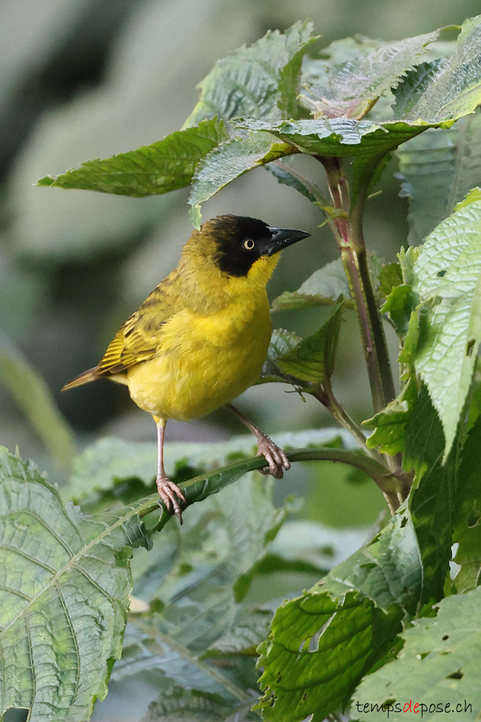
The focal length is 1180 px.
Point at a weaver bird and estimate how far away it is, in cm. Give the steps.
Pixel: (201, 334)
Edges: (159, 495), (246, 217)
Apparent size = √((246 − 159)² + (495 − 217)²) = 291 px
Physical size ≈ 12.6 cm
Depth = focal length × physical size / apparent size = 1180 × 12.6 / 291 = 51.1 cm
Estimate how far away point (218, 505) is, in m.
0.512
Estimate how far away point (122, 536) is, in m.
0.361
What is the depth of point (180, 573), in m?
0.507
